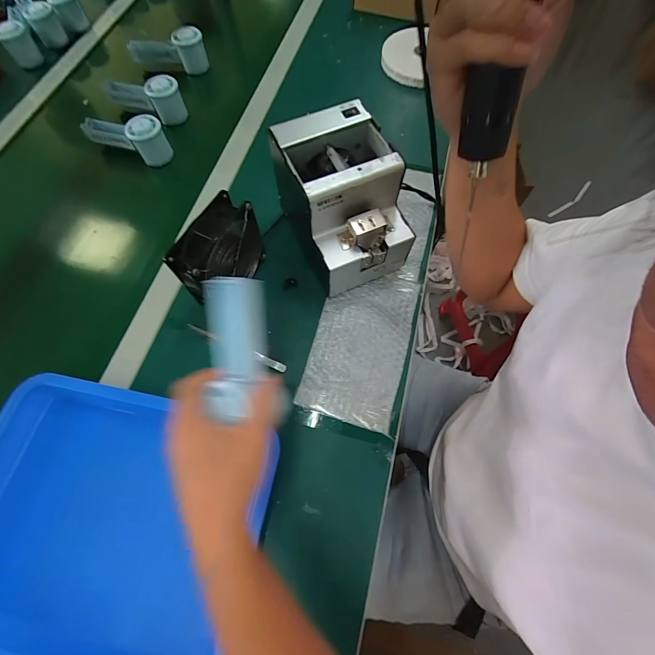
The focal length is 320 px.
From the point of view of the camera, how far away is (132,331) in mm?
539

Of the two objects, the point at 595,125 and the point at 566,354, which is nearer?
the point at 566,354

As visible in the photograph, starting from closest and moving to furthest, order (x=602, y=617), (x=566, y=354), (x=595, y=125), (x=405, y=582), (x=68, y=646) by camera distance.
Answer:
(x=602, y=617) → (x=566, y=354) → (x=68, y=646) → (x=595, y=125) → (x=405, y=582)

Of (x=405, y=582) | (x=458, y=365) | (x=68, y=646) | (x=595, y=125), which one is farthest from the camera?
(x=458, y=365)

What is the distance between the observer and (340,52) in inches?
27.43

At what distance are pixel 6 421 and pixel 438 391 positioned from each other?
603 millimetres

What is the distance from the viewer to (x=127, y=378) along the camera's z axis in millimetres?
540

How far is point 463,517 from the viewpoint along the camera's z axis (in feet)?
1.070

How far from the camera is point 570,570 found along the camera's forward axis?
0.190 meters

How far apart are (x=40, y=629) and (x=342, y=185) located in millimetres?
540

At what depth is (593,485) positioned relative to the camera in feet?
0.659

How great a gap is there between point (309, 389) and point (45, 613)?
0.342 metres

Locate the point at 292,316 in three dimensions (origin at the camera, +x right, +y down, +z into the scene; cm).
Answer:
(-5.1, -1.6, 47.2)

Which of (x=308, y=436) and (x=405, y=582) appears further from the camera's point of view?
(x=405, y=582)

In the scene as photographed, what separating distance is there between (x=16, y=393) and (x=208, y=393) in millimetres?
290

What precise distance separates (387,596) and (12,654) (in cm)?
42.3

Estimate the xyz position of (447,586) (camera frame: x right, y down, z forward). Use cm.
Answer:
(17.5, 37.6, 47.2)

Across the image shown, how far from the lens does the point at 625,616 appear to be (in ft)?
0.516

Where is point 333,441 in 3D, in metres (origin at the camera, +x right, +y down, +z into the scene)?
(0.007, 0.140, 0.398)

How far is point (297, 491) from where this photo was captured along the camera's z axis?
1.228 ft

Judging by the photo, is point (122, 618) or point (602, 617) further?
point (122, 618)

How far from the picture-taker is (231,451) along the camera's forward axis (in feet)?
0.794

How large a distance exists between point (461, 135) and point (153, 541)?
519mm
